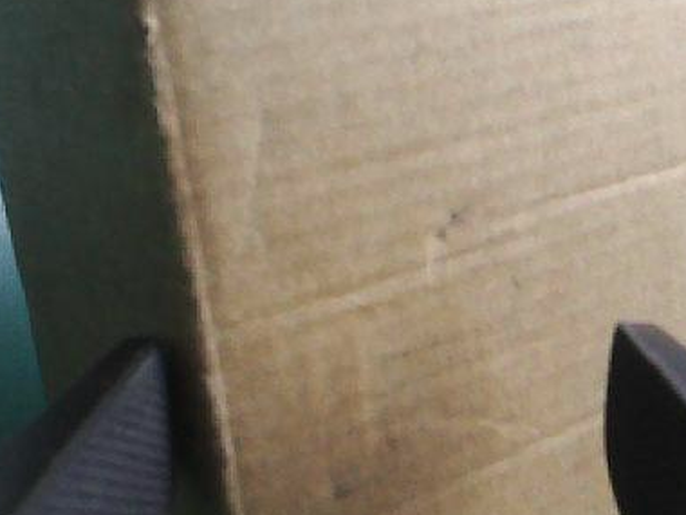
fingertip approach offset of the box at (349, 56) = 15 millimeters
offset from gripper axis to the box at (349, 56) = left 6 millimeters; up 43 millimeters
